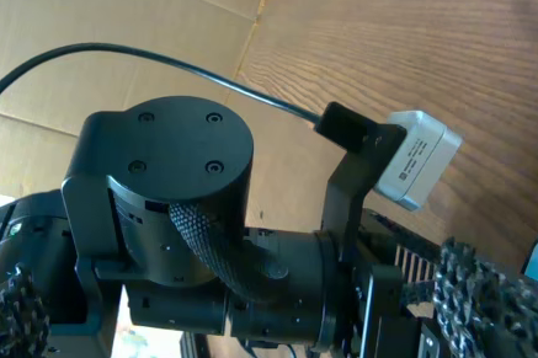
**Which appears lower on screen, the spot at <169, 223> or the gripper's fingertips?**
the gripper's fingertips

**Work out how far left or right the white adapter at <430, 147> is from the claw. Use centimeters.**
right: 9.0 cm

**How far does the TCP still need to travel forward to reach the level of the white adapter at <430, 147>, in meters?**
0.088 m

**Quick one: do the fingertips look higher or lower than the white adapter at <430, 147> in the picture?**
lower

